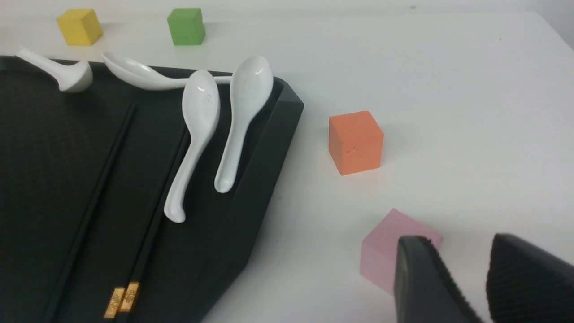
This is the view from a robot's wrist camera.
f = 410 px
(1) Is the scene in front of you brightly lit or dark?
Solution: The scene is brightly lit, with the white surface looking clear and pale.
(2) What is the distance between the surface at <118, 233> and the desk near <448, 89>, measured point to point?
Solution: 32.3 centimetres
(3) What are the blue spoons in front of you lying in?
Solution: The spoons are white, and they're in a black tray.
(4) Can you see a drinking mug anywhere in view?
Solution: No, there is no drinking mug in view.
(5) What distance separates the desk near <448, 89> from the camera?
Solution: 40.4 centimetres
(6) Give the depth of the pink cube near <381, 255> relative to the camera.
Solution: 23.2 centimetres
